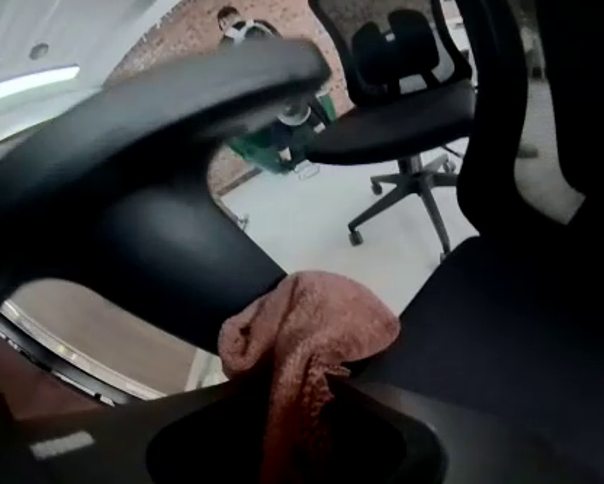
the spot at pixel (356, 93) distance from lens (cm) = 85
depth of the spot at pixel (199, 375) (cm) = 58
range to the spot at pixel (471, 90) (cm) = 45
